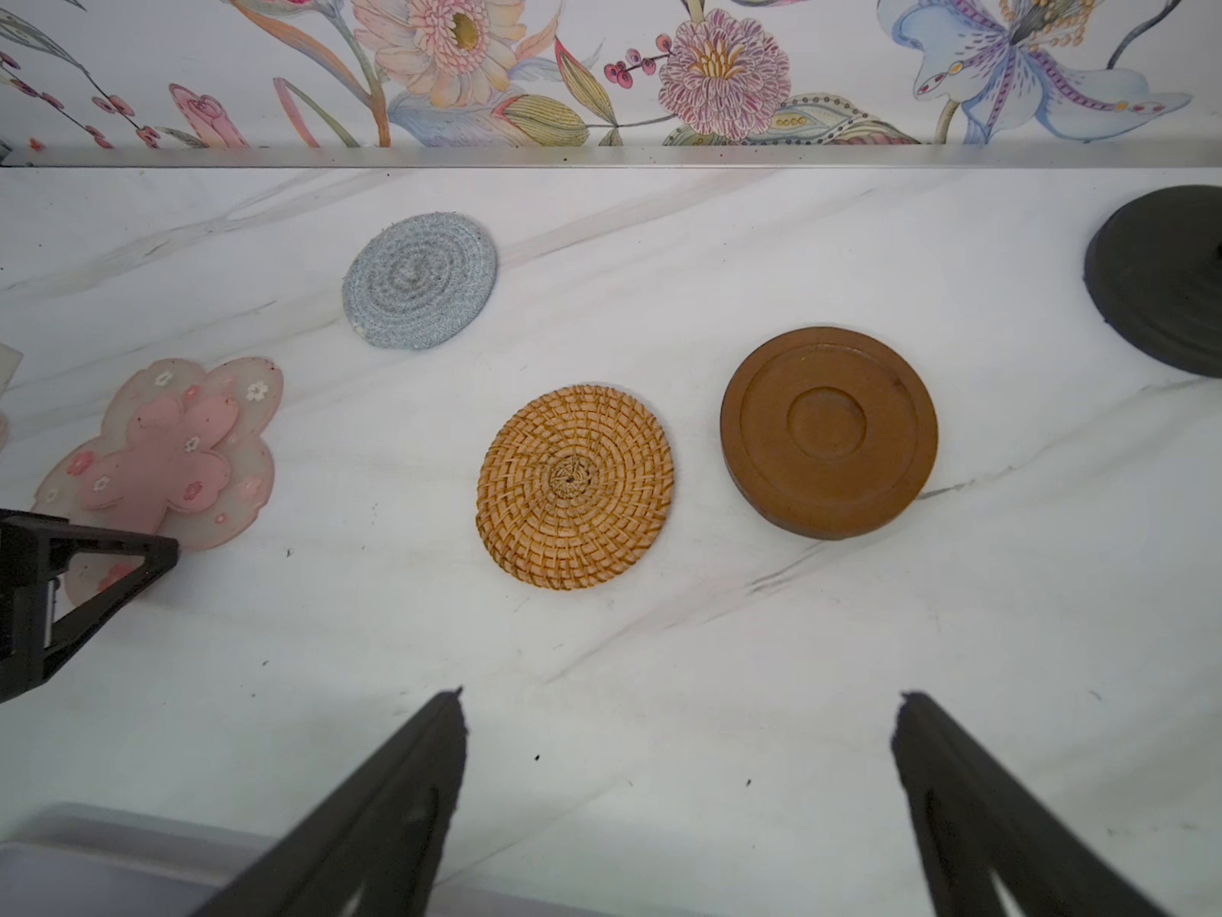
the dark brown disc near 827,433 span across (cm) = 10.8
